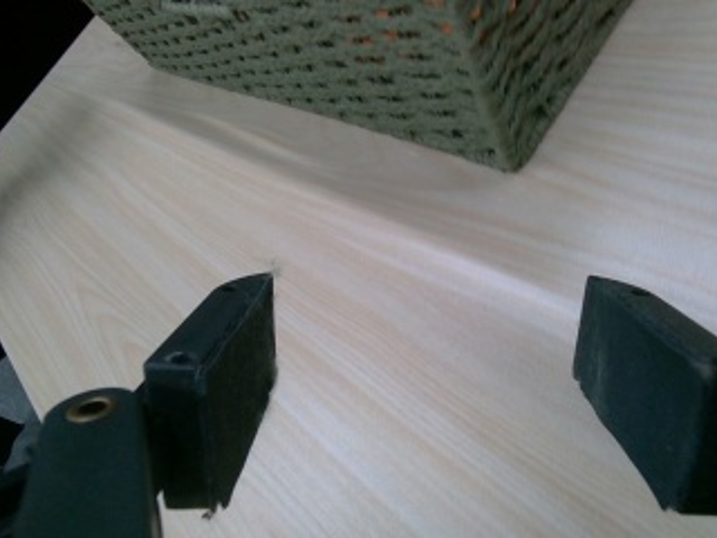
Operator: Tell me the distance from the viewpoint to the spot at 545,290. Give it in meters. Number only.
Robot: 0.184
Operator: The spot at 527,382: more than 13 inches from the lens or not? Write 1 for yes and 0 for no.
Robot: 0
